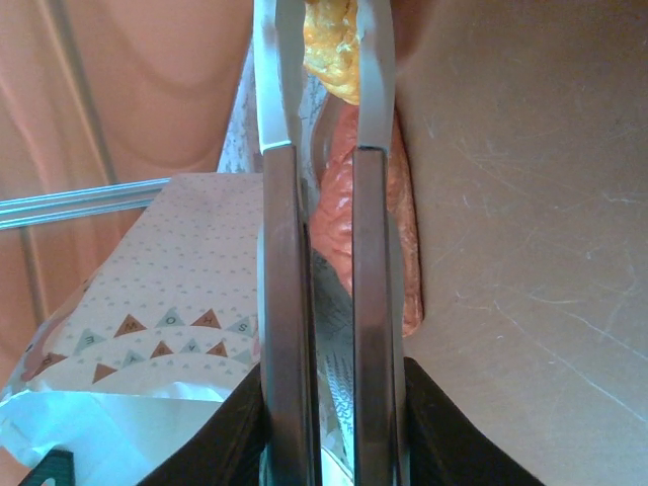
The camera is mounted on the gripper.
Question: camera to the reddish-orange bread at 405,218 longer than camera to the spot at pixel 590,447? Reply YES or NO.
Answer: YES.

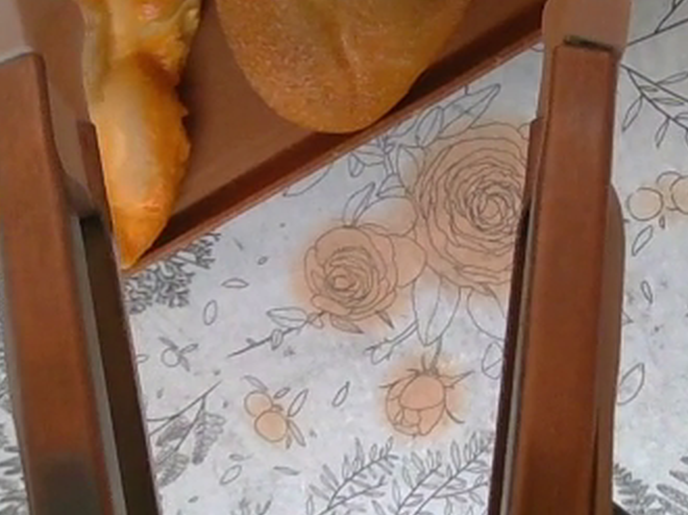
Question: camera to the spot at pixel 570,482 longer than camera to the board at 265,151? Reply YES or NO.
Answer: NO.

